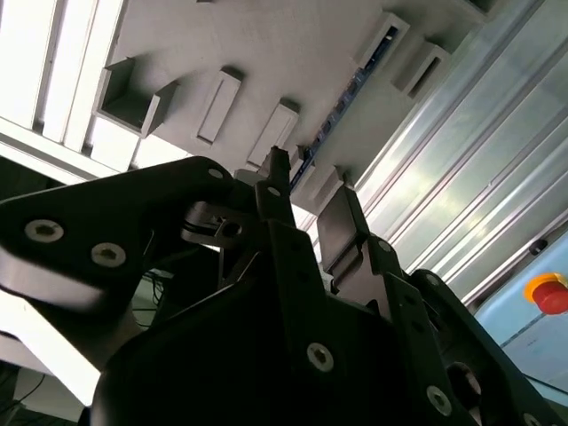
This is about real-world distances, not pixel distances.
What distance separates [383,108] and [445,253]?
0.537ft

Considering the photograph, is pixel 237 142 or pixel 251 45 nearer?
pixel 251 45

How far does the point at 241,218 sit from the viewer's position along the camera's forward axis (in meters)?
0.107

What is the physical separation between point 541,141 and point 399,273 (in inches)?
9.80

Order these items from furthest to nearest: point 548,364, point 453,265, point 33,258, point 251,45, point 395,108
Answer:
1. point 548,364
2. point 453,265
3. point 395,108
4. point 251,45
5. point 33,258

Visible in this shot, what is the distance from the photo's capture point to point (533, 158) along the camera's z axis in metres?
0.288

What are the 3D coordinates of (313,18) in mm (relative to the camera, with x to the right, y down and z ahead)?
(21, -128, 233)

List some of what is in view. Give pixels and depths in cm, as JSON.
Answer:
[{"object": "ram", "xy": [351, 89], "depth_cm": 24.4}]

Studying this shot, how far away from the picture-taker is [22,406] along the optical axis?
5.615 feet

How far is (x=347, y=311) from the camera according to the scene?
0.292 ft

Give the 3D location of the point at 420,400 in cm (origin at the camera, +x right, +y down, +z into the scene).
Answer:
(2.7, 3.7, 6.8)

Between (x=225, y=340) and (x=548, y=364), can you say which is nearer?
(x=225, y=340)

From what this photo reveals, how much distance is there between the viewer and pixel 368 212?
319 mm

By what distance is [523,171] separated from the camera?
295mm

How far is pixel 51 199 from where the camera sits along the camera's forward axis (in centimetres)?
7.4

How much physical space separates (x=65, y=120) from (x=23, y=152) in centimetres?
5.2

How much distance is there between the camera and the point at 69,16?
9.49 inches

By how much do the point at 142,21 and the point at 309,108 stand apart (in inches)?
5.10
